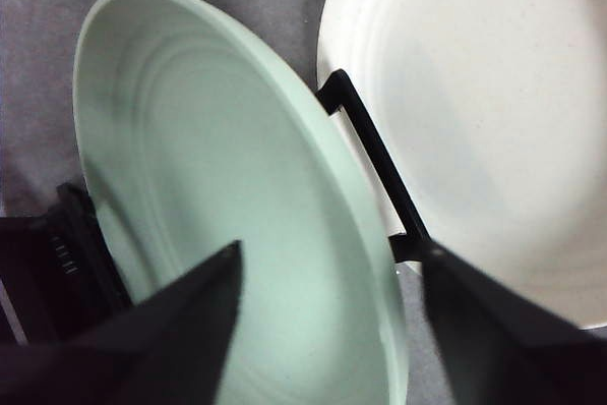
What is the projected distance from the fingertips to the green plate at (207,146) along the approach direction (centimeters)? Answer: 7.4 cm.
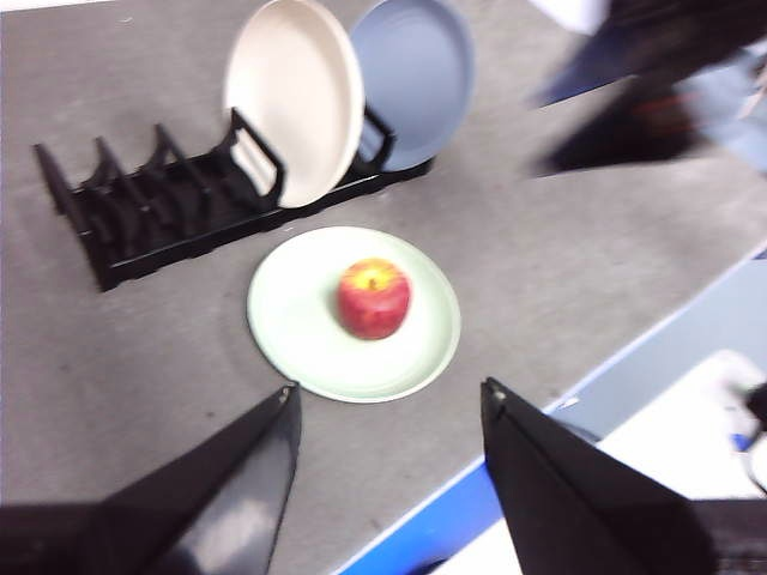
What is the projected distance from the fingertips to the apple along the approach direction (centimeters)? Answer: 34.7 cm.
